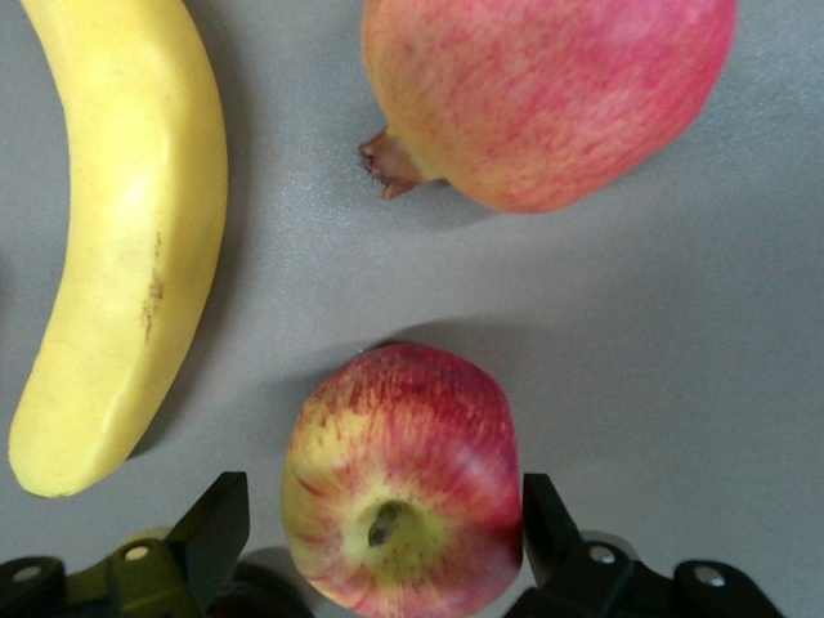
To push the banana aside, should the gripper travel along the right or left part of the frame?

left

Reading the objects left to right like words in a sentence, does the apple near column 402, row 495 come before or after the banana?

after

